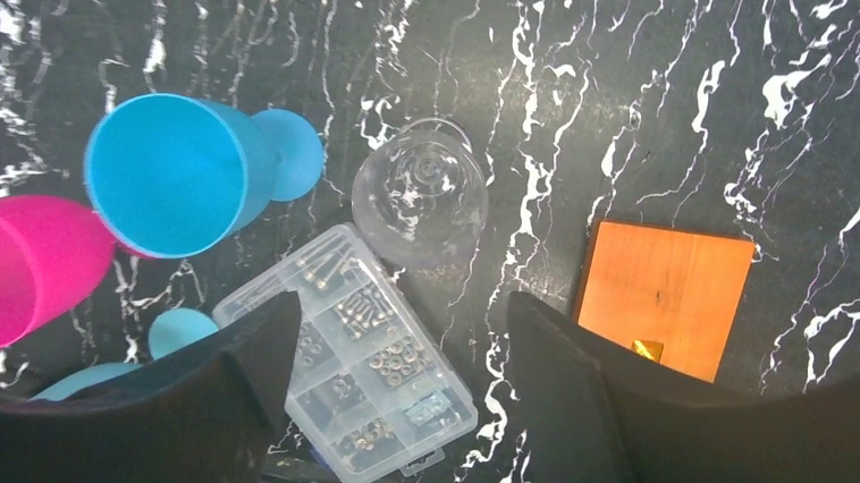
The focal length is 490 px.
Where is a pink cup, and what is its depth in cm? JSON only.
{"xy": [6, 254], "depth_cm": 32.1}
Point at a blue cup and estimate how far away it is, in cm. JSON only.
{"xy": [193, 163], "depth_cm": 32.0}
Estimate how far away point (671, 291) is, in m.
0.39
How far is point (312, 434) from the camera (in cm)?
41.9
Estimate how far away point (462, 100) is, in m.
0.38
